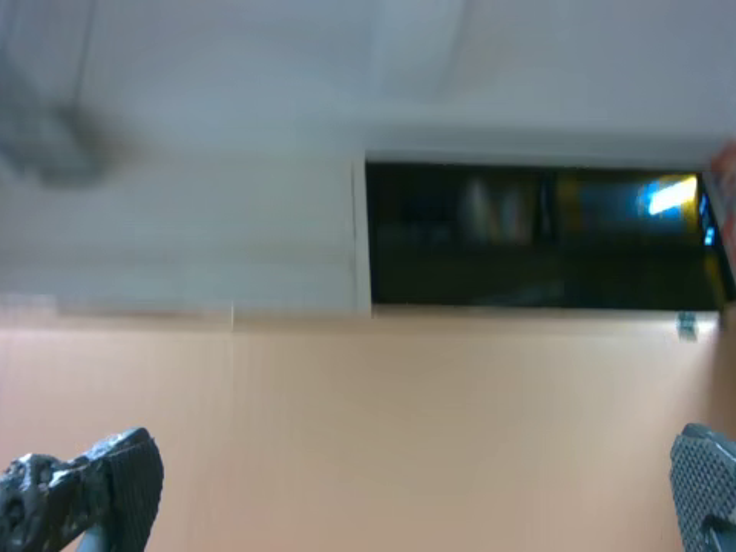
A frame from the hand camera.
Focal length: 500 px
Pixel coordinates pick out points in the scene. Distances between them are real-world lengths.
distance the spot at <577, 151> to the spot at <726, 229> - 1.02 meters
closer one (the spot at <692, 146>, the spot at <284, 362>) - the spot at <284, 362>
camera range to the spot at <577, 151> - 2.52 meters
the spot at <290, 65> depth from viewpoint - 2.20 meters
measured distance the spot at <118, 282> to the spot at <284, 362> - 1.71 meters
